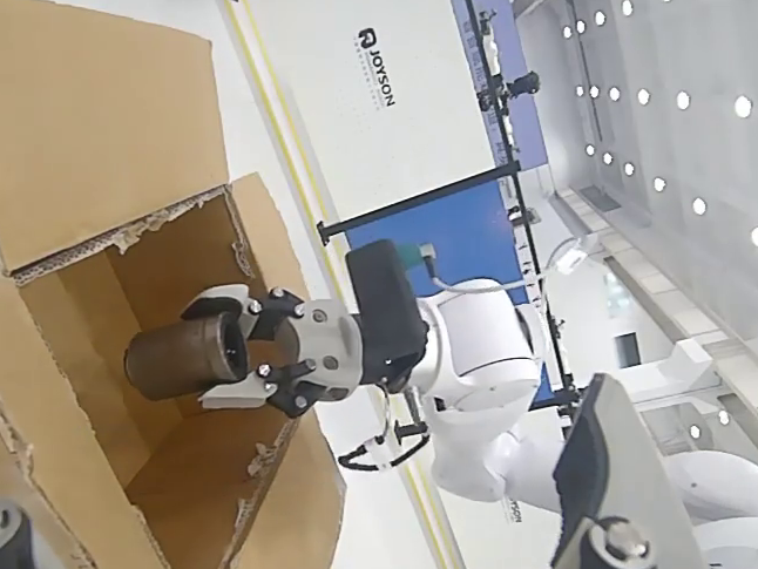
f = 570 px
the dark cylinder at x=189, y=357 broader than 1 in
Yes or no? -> Yes
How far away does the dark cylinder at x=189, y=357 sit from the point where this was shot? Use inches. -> 14.7 in
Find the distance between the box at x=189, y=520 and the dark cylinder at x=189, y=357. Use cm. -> 14.4 cm
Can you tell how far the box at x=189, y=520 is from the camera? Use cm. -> 43.9 cm
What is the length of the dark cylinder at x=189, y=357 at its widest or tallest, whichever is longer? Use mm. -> 85 mm
